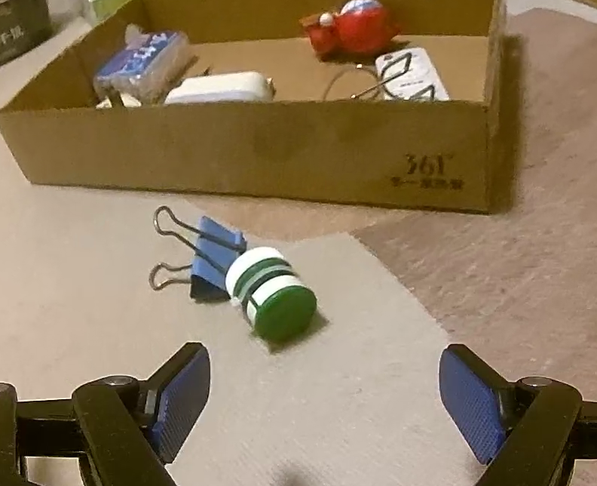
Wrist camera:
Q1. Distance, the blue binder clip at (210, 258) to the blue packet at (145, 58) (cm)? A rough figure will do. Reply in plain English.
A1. It's about 24 centimeters.

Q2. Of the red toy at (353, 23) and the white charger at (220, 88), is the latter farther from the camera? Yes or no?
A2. No

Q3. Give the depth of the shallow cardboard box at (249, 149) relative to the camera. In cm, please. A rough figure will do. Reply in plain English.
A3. Close to 30 centimeters.

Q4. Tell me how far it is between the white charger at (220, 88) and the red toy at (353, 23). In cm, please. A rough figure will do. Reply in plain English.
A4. That's roughly 15 centimeters.

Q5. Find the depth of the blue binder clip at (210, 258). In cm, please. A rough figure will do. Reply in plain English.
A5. Roughly 28 centimeters.

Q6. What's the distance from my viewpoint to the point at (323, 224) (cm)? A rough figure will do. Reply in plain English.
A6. Depth: 30 centimeters.

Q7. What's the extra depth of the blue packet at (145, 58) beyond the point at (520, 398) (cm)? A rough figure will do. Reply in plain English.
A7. The blue packet at (145, 58) is farther by 35 centimeters.

